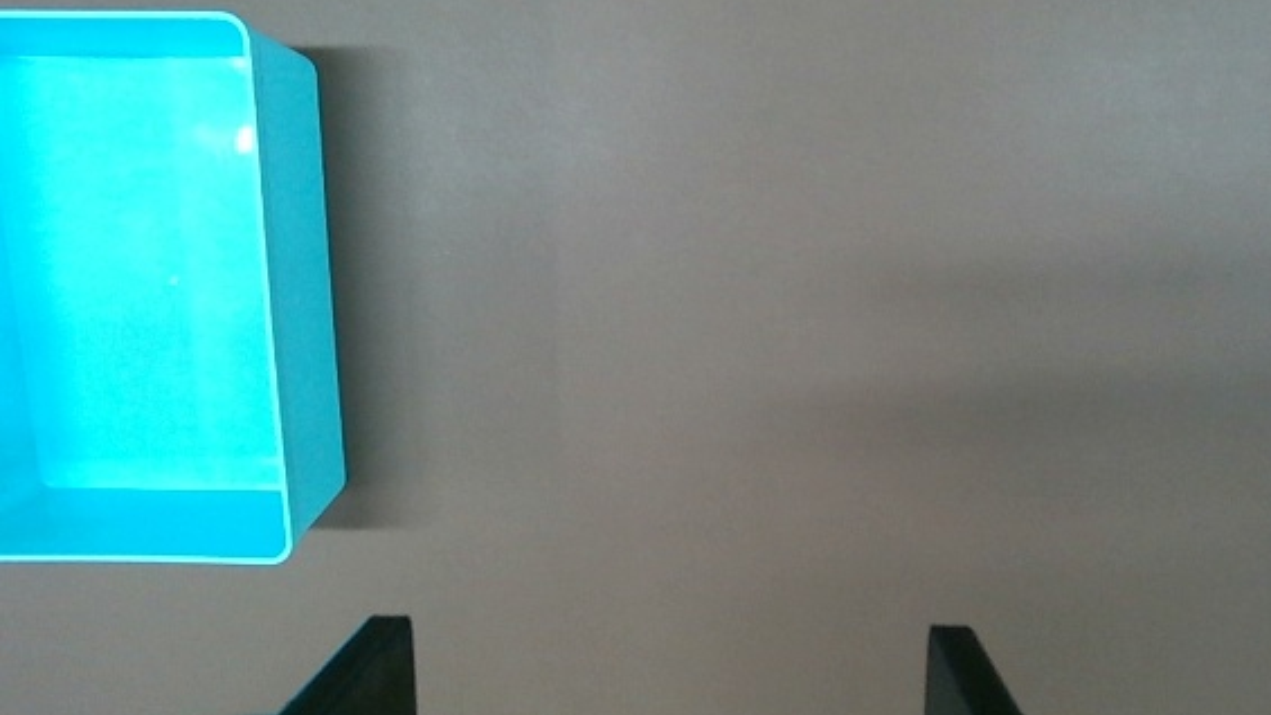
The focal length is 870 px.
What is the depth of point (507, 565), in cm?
63.2
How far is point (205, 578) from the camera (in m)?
0.634
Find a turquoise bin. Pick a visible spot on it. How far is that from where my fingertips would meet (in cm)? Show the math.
Where the fingertips would meet: pixel (672, 674), depth ≈ 16.4 cm
Turquoise bin: pixel (167, 318), depth ≈ 60.2 cm
Ahead = object depth - fingertip depth = 60.2 - 16.4 = 43.8 cm
Right of the fingertips ≈ -37.9 cm
Down from the fingertips ≈ -8.1 cm
Distance = √(ahead² + right² + down²) = √(43.8² + (-37.9)² + (-8.1)²) = 58.5 cm
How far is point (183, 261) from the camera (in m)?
0.595
